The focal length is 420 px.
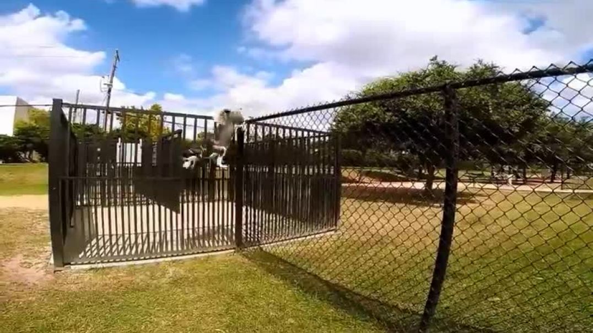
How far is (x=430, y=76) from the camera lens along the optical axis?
40.1ft

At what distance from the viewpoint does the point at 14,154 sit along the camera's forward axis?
2902cm

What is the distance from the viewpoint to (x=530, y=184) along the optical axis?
11.5 feet

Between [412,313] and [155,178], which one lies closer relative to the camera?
[412,313]

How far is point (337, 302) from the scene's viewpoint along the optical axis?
330 cm

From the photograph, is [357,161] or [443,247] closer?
[443,247]

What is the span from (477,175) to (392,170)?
1181 mm

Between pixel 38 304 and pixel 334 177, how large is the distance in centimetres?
403

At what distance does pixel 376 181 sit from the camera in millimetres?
4289

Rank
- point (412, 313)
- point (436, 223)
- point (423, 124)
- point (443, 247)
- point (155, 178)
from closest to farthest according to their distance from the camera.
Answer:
point (443, 247) < point (412, 313) < point (423, 124) < point (155, 178) < point (436, 223)

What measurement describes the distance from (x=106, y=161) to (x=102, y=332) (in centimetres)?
233

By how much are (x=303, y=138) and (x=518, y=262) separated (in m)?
2.85

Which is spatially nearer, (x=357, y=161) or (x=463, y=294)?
(x=463, y=294)

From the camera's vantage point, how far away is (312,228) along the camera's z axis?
232 inches

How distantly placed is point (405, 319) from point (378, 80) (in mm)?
11982

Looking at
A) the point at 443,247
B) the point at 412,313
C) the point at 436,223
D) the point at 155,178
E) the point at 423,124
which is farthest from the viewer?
the point at 436,223

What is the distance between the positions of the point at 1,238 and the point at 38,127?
30.8 m

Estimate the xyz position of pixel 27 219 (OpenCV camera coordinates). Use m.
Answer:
(-5.03, 0.99, 7.77)

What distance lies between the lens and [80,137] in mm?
4684

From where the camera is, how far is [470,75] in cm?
1188

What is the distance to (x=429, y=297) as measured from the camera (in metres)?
2.49

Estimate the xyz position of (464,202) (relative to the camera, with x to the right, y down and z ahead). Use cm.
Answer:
(302, 65, 747)

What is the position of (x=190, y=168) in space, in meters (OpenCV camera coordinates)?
(-1.24, 0.03, 4.85)
